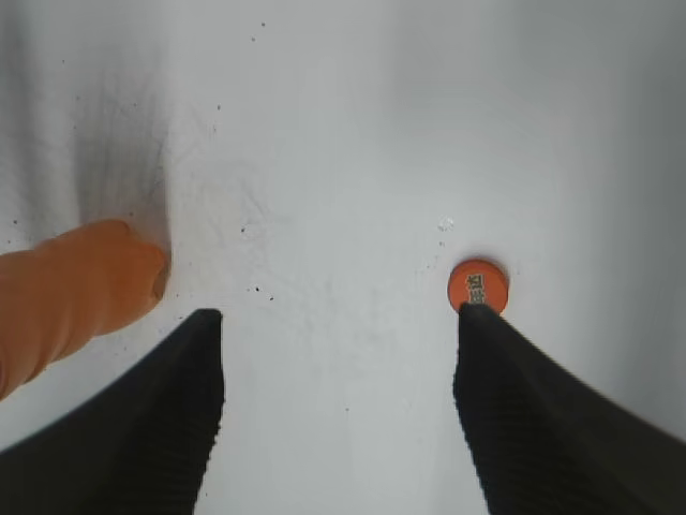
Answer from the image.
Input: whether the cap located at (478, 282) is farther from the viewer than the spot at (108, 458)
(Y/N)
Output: Y
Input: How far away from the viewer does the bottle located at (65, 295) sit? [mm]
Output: ~242 millimetres
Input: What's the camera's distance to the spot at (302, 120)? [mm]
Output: ~270 millimetres
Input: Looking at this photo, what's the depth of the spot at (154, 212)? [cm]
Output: ~30.8 centimetres
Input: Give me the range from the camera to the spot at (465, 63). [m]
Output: ~0.243 metres
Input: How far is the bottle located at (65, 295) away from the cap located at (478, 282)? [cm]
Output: ~19.2 centimetres
